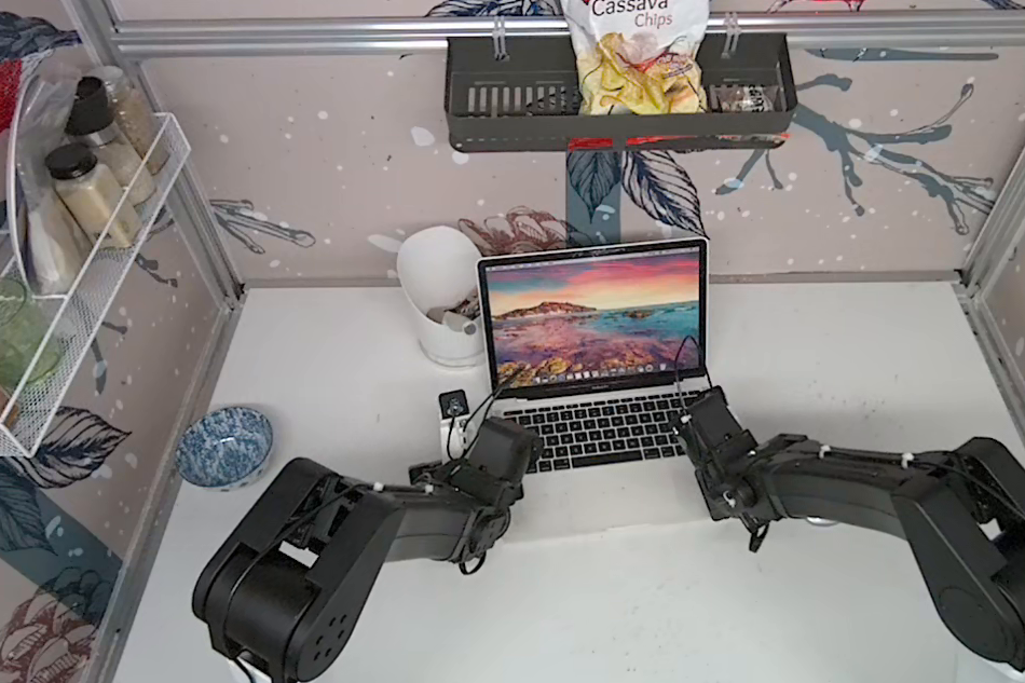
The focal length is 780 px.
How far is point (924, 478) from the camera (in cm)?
56.1
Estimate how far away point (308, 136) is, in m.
1.089
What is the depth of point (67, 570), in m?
0.893
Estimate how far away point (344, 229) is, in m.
1.214
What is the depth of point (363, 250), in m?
1.241
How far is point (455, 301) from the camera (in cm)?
110.0
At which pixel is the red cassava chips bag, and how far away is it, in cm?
(638, 2), 84.0 cm
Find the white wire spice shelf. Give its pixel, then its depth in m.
(90, 164), 0.763 m
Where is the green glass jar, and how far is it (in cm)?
(19, 342), 67.8 cm
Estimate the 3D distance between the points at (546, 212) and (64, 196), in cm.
63.8
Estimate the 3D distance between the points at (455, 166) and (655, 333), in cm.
38.0
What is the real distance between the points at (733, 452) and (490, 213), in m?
0.576
